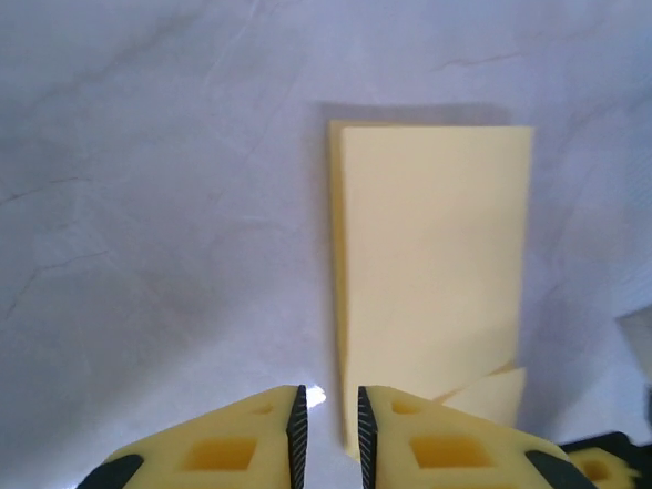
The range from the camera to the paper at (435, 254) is 155 mm.
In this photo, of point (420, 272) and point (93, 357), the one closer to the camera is point (93, 357).
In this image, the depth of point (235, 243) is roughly 110 mm.
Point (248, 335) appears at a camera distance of 114 mm.
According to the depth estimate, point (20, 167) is 82 mm from the camera.
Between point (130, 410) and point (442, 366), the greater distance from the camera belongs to point (442, 366).
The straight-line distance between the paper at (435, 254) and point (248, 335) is 74 mm.
